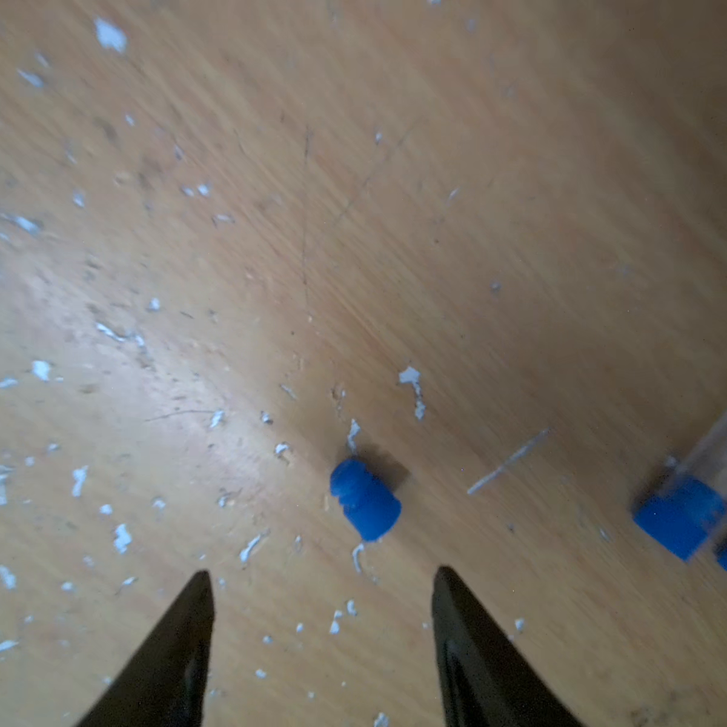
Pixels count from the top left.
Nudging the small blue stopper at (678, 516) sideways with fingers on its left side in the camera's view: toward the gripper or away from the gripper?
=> Away from the gripper
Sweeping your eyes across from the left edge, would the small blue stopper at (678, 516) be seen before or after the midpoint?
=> After
